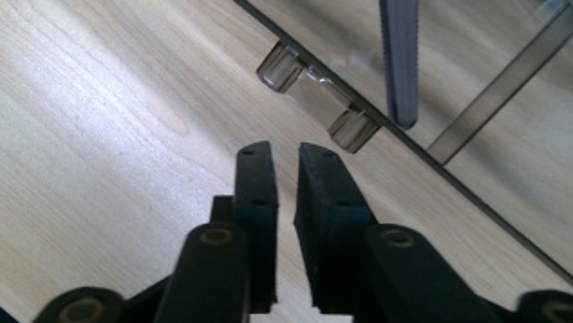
So which is further, the grey bar at <398, 38> or the surface at <60, 100>?
the surface at <60, 100>

How do the surface at <319, 249> and the surface at <67, 8> compare, which is closer to the camera?
the surface at <319, 249>

Could you estimate how far the surface at <398, 6> is from the camera?
about 0.10 meters

How much distance lies between the grey bar at <398, 38> and the surface at <230, 11>, point to point?
about 0.09 meters

